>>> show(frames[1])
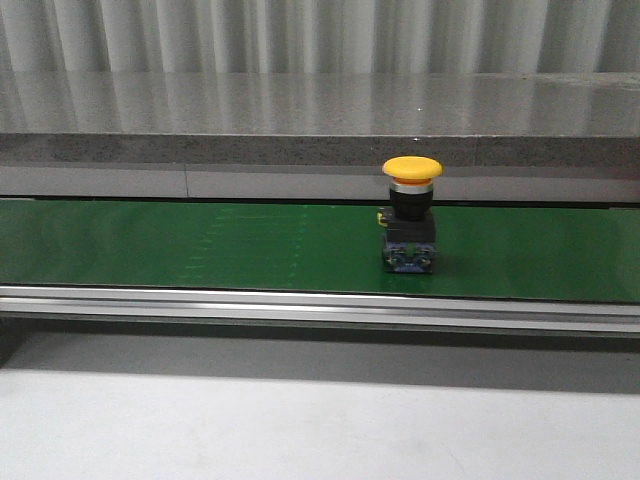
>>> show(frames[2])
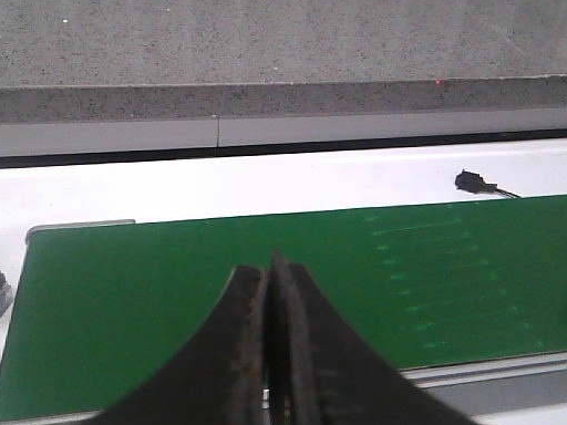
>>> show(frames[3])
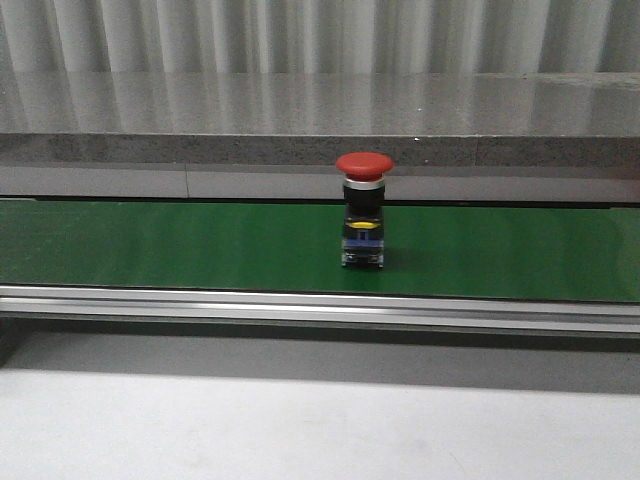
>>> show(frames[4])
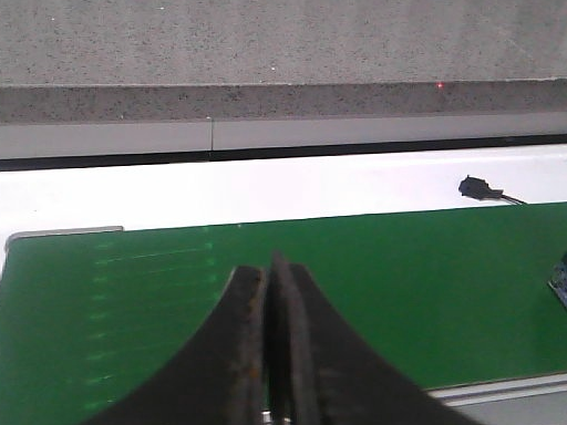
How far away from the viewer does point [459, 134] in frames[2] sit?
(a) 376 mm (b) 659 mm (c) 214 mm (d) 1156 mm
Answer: b
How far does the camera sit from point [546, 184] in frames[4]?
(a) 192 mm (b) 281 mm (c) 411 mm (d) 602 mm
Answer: d
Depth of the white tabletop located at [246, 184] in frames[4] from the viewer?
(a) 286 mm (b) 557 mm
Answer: b
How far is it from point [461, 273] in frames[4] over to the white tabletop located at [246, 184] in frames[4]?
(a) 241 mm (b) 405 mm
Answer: a
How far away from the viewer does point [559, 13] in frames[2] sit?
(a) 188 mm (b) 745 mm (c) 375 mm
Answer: b
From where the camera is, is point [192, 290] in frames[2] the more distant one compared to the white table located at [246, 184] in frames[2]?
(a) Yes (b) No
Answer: b
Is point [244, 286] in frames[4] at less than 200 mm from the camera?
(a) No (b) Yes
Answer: b
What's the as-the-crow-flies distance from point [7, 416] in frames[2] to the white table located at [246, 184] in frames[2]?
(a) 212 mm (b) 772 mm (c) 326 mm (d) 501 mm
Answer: c
